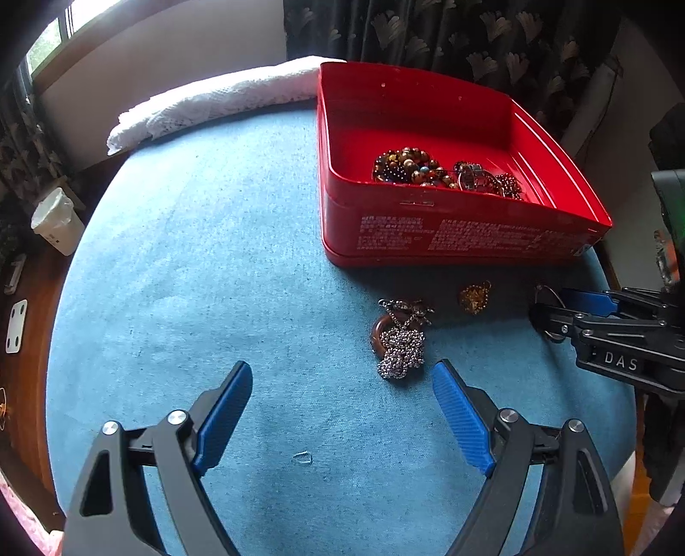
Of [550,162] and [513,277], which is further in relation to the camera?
[550,162]

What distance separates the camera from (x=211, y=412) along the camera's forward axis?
7.3 cm

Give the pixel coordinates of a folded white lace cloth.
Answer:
(213, 102)

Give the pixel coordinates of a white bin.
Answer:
(56, 223)

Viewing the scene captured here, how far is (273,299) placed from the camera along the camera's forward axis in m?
0.151

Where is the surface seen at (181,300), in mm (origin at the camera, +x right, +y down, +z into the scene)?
(-102, 6, 145)

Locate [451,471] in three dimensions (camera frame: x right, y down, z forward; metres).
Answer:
(0.060, 0.100, 0.110)

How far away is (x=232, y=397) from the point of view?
0.089 meters

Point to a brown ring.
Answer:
[376, 333]

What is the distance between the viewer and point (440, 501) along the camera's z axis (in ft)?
0.334

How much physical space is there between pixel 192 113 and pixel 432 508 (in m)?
0.424

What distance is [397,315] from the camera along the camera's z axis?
14.4 cm

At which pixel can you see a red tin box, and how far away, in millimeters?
(450, 235), 138 millimeters

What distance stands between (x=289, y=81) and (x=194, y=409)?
1.093 feet

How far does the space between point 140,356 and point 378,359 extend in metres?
0.148

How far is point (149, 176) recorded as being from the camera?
200mm

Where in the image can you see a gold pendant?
(474,297)

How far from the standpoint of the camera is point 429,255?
155mm

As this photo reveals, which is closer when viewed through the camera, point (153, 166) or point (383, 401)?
point (383, 401)

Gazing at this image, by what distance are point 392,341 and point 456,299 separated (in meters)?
0.057

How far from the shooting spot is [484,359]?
141 millimetres

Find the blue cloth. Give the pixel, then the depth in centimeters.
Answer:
[192, 278], 15.3 centimeters
